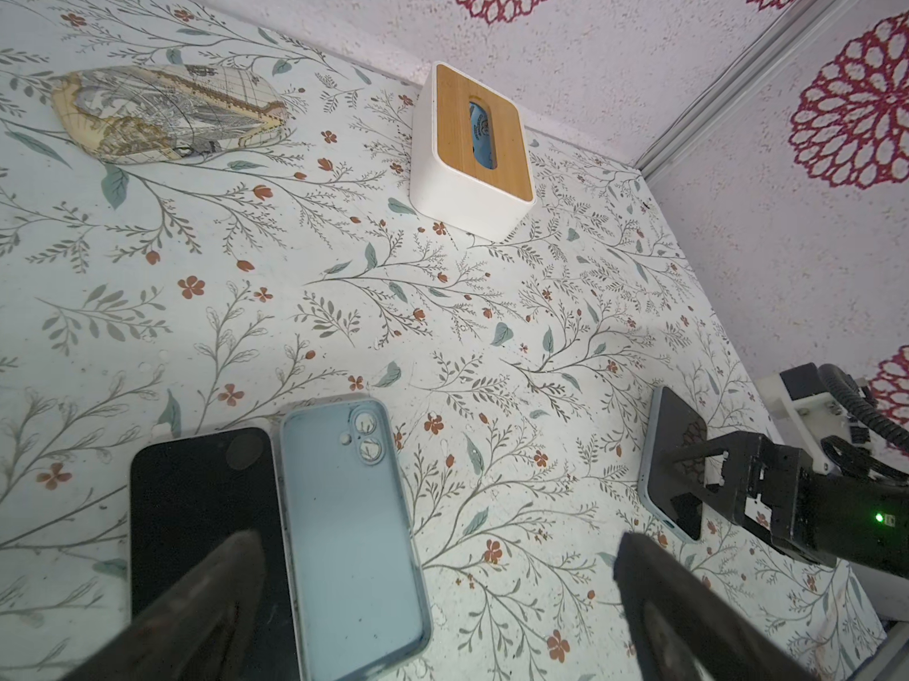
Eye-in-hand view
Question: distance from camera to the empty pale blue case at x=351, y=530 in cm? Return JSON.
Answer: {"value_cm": 24.3}

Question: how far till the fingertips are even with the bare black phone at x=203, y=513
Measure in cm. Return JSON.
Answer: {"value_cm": 8.7}

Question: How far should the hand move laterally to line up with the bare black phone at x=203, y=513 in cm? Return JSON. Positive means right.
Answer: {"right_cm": -12.6}

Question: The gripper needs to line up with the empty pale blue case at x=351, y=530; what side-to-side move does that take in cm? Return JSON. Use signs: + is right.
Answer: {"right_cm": -5.3}

